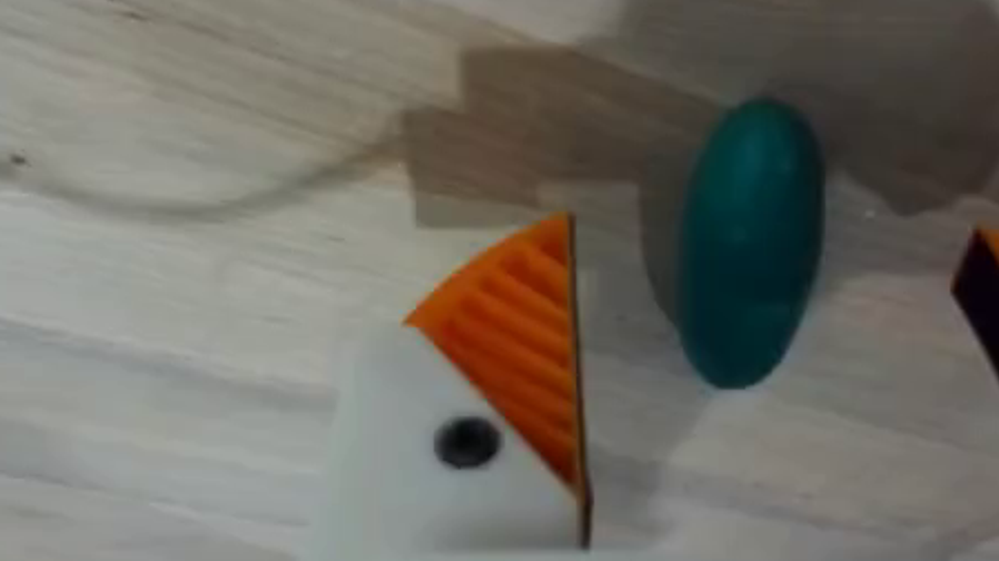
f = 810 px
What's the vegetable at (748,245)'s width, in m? Around 0.030 m, I'd say.
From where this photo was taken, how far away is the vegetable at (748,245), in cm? It's about 17.1 cm away.
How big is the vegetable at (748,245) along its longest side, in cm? I'd say 6.9 cm.
